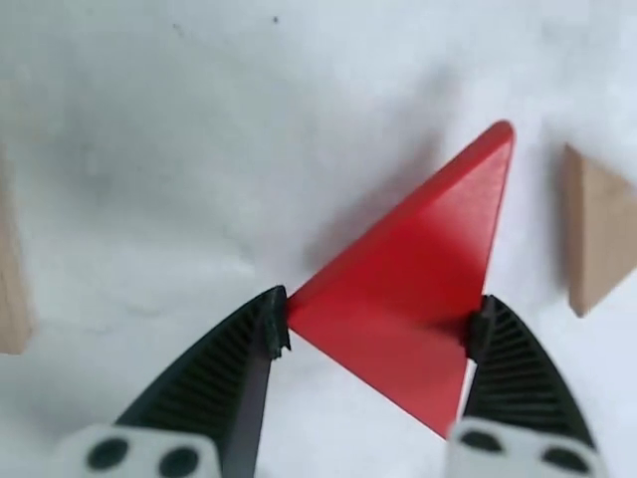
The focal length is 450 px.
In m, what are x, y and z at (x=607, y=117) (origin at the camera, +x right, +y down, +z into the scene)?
(0.076, -0.030, 0.117)

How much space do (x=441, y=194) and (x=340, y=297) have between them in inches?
1.47

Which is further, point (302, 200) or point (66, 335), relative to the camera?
point (66, 335)

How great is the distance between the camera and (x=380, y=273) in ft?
0.38

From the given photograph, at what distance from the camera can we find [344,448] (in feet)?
0.64

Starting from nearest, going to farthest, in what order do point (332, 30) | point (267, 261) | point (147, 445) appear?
point (147, 445) → point (332, 30) → point (267, 261)

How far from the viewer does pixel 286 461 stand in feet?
0.66

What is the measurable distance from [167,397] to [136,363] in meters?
0.10

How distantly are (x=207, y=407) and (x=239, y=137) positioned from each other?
72 mm

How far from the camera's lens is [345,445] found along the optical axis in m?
0.19

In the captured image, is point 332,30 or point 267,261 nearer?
point 332,30

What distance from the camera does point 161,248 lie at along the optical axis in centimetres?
14.8

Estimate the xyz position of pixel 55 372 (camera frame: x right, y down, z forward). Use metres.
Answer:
(-0.104, 0.057, 0.183)

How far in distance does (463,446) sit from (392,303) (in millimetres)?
49

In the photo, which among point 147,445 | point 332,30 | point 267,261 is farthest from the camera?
point 267,261

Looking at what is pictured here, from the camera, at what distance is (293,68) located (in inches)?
4.54

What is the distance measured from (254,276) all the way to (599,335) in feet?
0.39

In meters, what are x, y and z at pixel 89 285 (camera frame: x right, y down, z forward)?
(-0.078, 0.018, 0.158)

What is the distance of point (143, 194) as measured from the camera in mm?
138

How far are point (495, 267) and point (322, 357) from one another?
2.72 inches

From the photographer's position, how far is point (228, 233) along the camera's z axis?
143 millimetres

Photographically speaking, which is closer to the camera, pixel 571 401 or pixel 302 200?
pixel 571 401

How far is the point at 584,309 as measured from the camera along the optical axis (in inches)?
5.24
